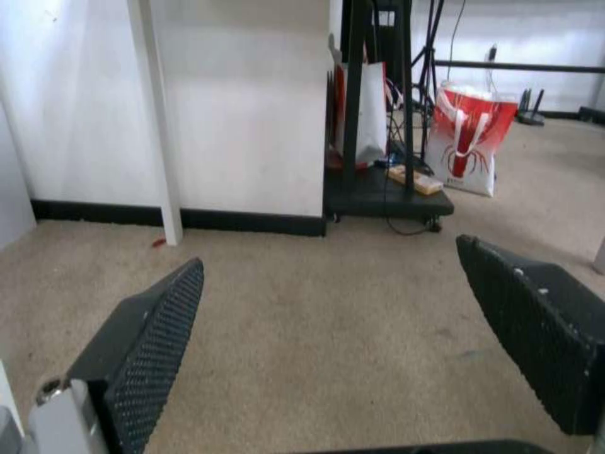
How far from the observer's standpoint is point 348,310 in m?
0.679

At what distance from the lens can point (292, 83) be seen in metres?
0.787

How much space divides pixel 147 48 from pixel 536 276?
830 millimetres

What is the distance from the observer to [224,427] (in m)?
0.461

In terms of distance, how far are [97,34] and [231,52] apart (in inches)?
13.59

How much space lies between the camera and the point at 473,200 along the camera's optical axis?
119.3 centimetres

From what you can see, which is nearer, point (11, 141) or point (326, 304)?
point (326, 304)

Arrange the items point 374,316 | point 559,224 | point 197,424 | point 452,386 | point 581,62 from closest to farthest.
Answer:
point 197,424 → point 452,386 → point 374,316 → point 559,224 → point 581,62

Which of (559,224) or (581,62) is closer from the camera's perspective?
(559,224)

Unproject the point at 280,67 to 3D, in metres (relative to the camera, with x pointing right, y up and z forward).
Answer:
(-0.058, 0.315, 0.774)

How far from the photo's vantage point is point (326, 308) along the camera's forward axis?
0.684 m

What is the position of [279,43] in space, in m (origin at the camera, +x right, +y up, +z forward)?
(-0.058, 0.353, 0.756)

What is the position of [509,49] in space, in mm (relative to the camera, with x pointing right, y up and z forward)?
(1735, 1160, 2546)

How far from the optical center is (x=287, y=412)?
486mm

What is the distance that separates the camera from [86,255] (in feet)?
2.647

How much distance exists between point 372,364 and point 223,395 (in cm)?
26.7

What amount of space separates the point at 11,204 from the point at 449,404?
1.136 meters

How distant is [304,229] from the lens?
0.917 m

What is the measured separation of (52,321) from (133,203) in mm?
361

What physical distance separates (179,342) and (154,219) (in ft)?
3.058

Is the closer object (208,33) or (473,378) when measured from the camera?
(473,378)

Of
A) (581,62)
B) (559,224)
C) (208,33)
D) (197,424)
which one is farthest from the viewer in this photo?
(581,62)

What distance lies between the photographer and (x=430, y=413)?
0.494m
